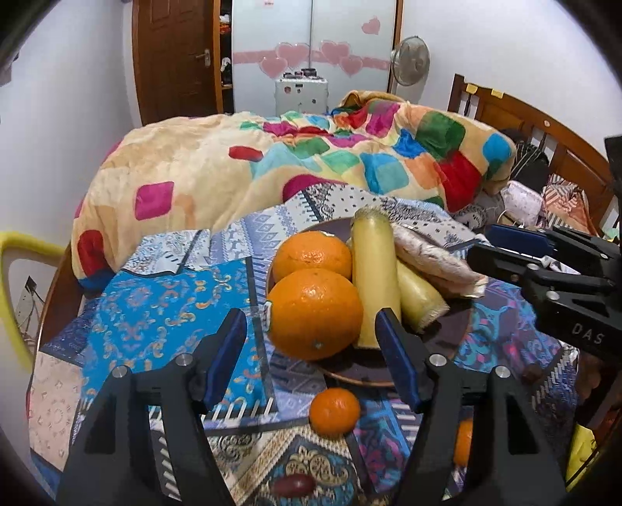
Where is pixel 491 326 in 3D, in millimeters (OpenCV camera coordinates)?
(185, 78, 186)

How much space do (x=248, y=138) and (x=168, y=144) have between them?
0.735 ft

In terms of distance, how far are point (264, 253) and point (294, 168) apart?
0.165 metres

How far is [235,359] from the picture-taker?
91 mm

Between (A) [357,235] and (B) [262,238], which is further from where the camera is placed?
(B) [262,238]

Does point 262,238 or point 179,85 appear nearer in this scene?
point 262,238

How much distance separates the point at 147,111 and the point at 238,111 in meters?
1.156

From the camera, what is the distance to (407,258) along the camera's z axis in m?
0.191

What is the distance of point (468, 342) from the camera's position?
176mm

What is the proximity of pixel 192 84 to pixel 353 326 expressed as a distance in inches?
101.70

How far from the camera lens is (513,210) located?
662 mm

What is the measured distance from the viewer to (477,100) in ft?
3.259

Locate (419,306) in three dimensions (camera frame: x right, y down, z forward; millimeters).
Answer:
(83, 43, 167)

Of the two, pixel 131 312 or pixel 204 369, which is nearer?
pixel 204 369

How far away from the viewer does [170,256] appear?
1.002ft

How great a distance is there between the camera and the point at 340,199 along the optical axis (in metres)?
0.386

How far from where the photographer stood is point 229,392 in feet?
0.491
